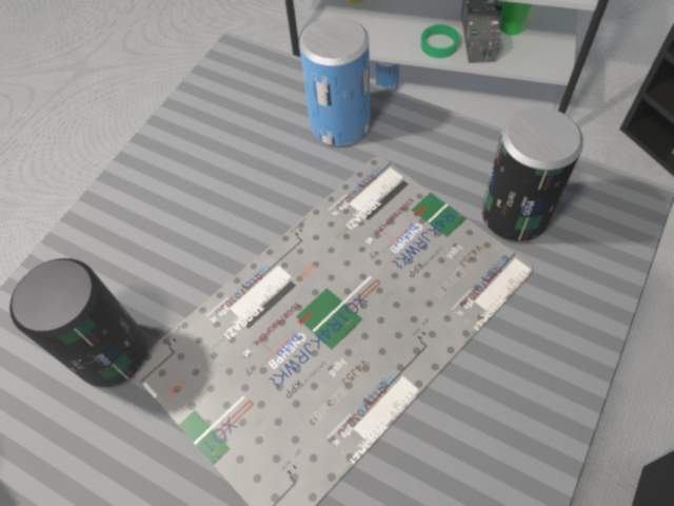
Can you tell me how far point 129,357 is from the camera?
1.726 feet

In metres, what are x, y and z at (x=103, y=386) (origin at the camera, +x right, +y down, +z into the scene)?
(-0.204, 0.116, 0.539)

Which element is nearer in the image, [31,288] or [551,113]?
[31,288]

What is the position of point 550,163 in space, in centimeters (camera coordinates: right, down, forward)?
(17.1, -7.1, 49.5)

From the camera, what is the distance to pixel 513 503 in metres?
0.48

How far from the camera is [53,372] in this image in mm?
558

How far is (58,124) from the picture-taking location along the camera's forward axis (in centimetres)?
180.1

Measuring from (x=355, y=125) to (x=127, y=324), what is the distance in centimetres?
30.2

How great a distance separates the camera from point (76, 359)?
0.48 meters

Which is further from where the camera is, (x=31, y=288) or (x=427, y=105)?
(x=427, y=105)

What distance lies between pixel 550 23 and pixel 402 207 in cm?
119.4

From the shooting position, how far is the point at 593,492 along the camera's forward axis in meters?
1.23

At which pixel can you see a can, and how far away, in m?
[530, 172], 0.505 m

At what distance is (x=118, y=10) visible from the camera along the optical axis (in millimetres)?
2043

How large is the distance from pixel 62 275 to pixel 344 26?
0.34 metres

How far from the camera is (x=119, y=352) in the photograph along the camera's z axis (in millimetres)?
509

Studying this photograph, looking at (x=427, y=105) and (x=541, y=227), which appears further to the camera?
(x=427, y=105)

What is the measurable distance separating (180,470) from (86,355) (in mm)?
122
